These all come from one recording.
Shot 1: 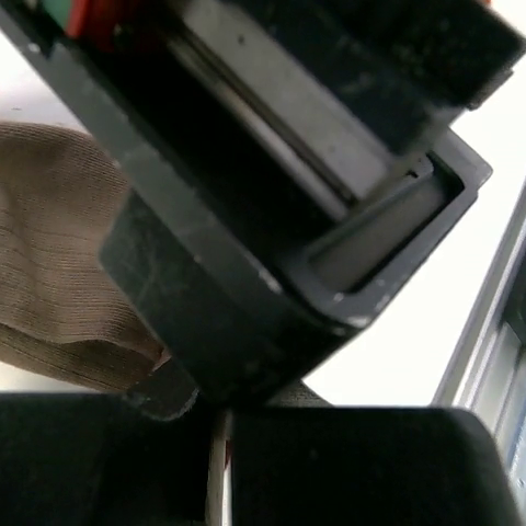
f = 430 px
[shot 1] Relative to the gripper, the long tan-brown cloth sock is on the left.
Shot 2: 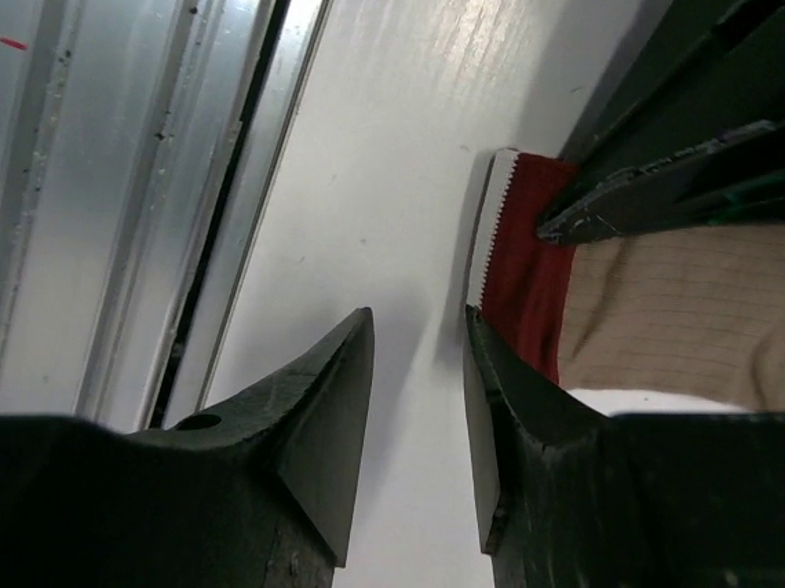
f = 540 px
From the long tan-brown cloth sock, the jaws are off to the left as seen in the photo.
